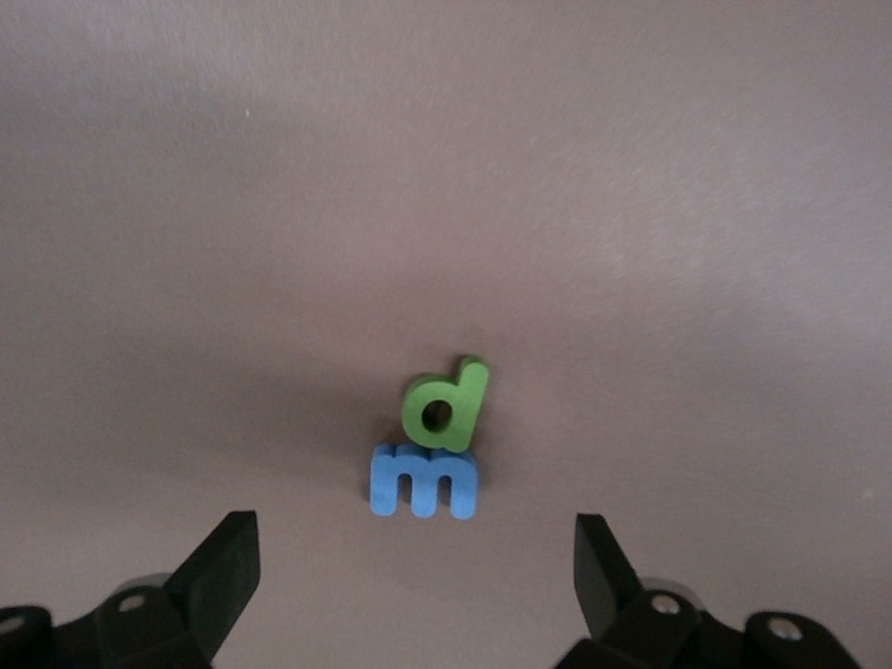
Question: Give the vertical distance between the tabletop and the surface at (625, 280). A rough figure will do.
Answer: around 0 millimetres

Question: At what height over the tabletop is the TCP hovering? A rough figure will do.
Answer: around 30 millimetres

